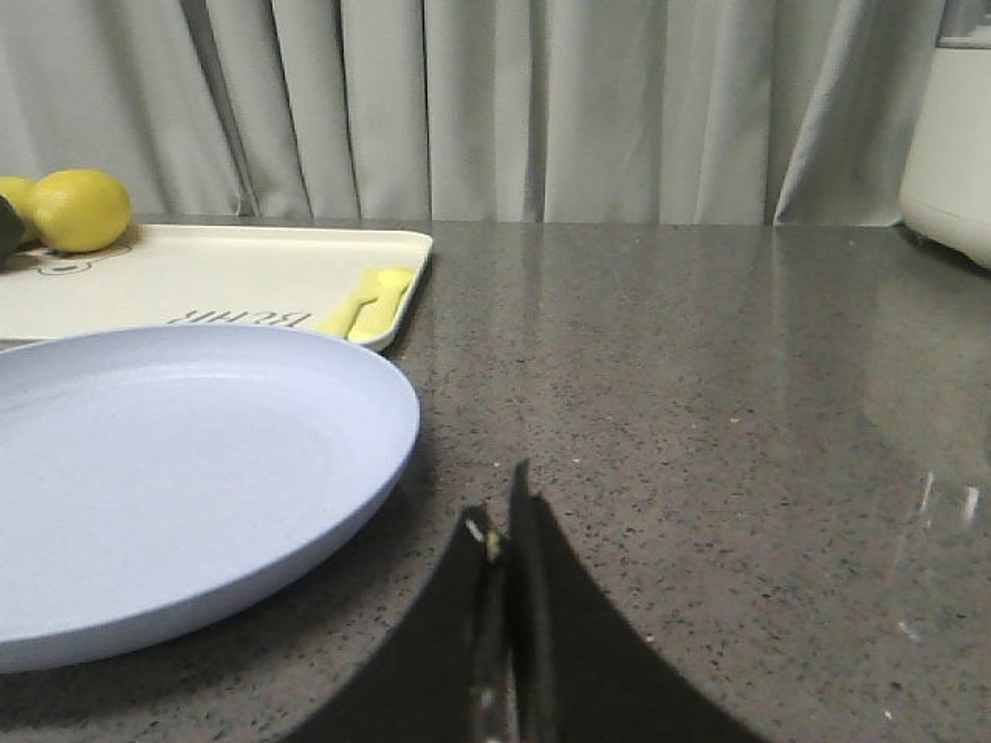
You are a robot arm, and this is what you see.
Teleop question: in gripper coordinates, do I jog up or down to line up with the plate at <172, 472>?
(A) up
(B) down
(B)
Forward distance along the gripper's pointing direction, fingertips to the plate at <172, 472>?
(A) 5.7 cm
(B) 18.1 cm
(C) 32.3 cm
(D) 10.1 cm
(B)
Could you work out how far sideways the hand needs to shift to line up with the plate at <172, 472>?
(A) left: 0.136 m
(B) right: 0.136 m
(A)
